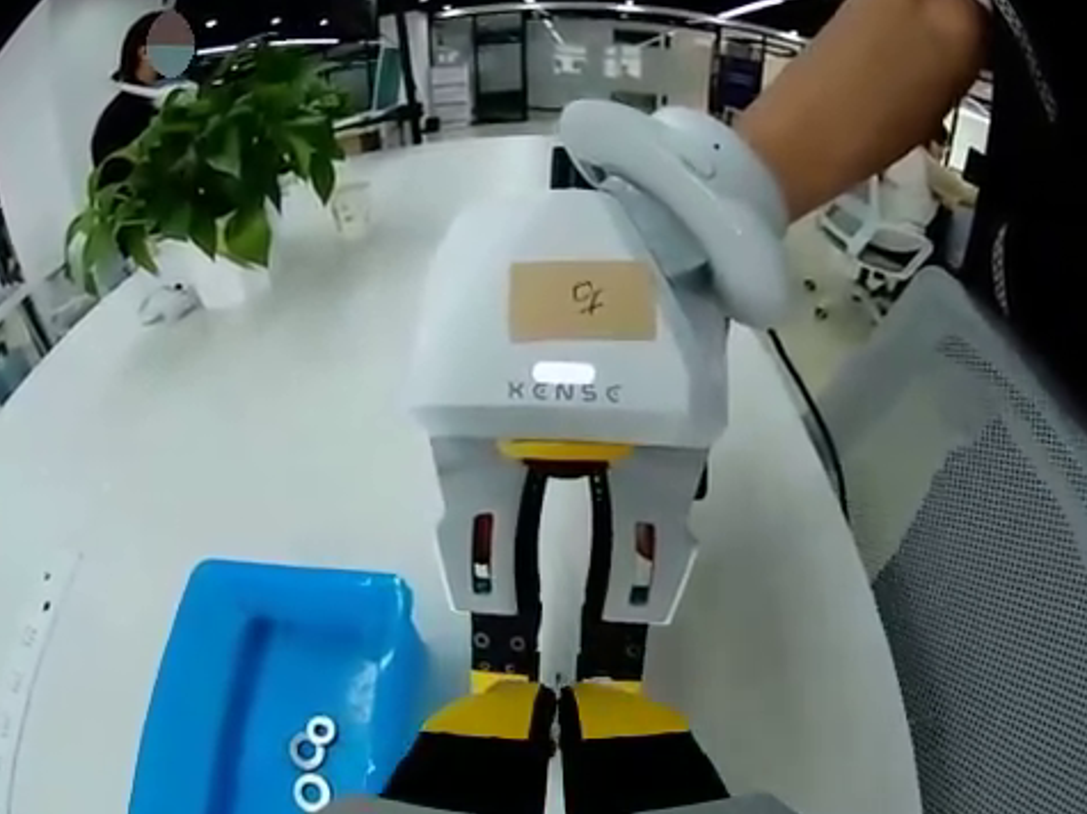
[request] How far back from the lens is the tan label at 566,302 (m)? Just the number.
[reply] 0.079
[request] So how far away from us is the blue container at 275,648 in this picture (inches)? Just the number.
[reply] 8.5
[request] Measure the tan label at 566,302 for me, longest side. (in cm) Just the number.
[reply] 2.5
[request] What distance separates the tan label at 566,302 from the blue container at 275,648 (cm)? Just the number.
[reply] 23.8
